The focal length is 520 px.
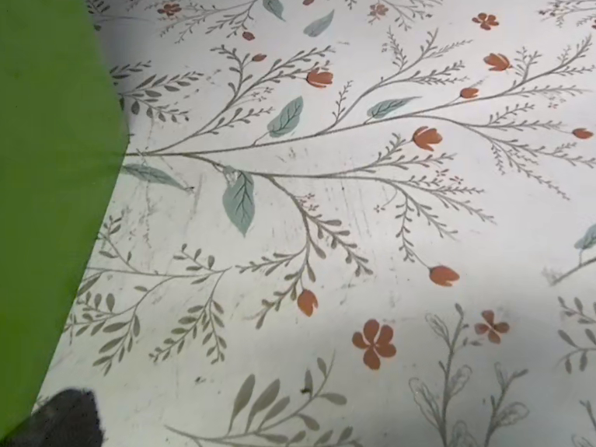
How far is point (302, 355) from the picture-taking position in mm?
209

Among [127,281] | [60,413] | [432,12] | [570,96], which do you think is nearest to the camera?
[60,413]

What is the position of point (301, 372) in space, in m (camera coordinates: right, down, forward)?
(0.003, 0.049, 0.206)

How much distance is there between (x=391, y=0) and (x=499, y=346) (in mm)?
227

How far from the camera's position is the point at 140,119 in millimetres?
290

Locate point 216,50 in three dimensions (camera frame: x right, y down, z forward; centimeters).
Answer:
(-5.0, -10.2, 31.9)

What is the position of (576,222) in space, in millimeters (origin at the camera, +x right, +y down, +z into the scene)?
(124, -1, 226)

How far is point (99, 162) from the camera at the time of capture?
24.7 cm

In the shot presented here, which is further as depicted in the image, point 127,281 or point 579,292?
point 127,281

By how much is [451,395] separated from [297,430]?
5.5 centimetres

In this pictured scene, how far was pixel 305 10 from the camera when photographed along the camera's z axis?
13.20 inches

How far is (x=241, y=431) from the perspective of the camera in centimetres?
19.8

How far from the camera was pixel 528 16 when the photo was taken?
0.311 metres

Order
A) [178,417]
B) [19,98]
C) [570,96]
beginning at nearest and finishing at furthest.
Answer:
1. [19,98]
2. [178,417]
3. [570,96]

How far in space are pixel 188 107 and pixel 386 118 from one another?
11.0 centimetres

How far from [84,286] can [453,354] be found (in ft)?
0.498

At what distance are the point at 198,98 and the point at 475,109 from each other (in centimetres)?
15.4

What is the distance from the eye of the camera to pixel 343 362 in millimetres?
206

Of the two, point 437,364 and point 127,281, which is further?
point 127,281

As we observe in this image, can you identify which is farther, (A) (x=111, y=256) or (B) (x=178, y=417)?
(A) (x=111, y=256)

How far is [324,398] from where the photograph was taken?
0.655ft

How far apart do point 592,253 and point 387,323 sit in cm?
9.3

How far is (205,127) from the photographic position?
0.282 meters
